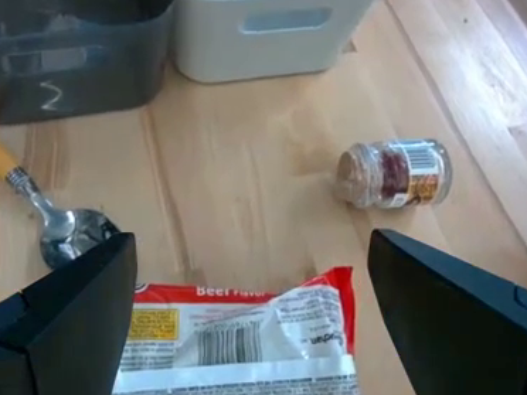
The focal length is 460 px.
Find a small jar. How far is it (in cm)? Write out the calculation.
Location: (397, 173)
Edges: (336, 174), (451, 174)
Size in the image = 451 - 336 = 115 px
True size ≈ 6.5 cm
Depth = focal length * true size / size in the image = 460 * 6.5 / 115 = 26.0 cm
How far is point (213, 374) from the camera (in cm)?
20.7
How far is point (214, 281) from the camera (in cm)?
26.2
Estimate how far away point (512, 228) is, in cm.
29.7
